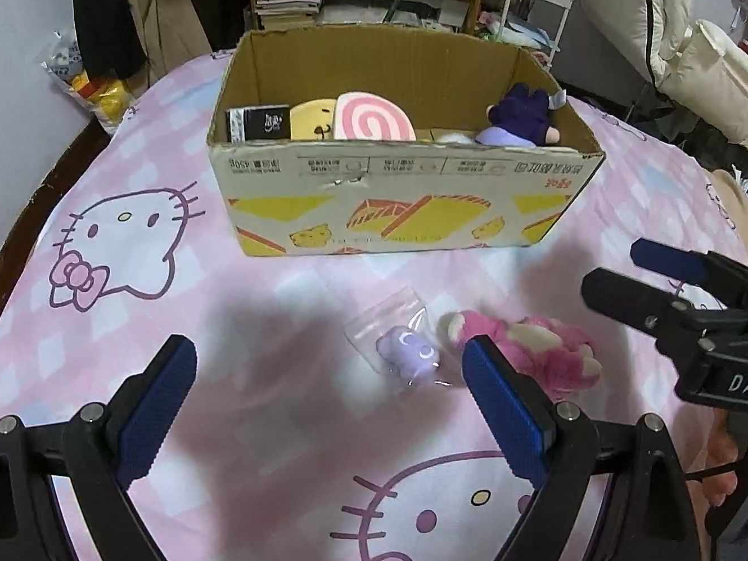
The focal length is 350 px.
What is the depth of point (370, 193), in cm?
19.3
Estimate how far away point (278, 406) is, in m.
0.192
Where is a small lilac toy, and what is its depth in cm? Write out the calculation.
Pixel: (405, 348)
Edge pixels: (393, 370), (427, 339)
Size in the image = sqrt((427 - 393)**2 + (370 - 339)**2) = 46 px
Actual size ~ 2.8 cm
Distance = focal length * actual size / size in the image = 350 * 2.8 / 46 = 21.3 cm
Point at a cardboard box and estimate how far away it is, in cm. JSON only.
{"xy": [355, 196], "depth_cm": 19.4}
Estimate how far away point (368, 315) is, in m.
0.227
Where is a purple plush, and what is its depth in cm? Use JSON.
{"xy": [520, 115], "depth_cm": 22.2}
